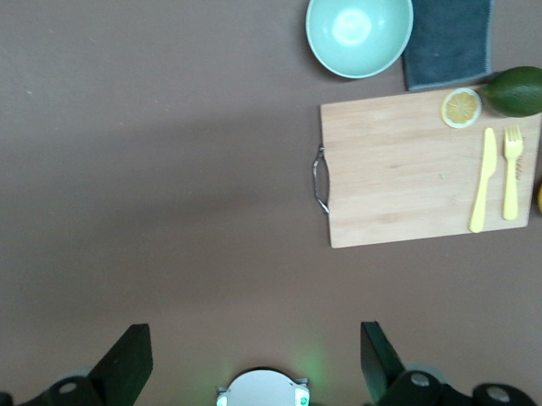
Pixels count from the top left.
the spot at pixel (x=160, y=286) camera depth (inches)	25.1
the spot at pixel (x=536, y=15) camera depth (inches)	18.8
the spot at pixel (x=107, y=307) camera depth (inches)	25.8
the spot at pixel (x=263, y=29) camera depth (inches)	19.2
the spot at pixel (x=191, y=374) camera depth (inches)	27.9
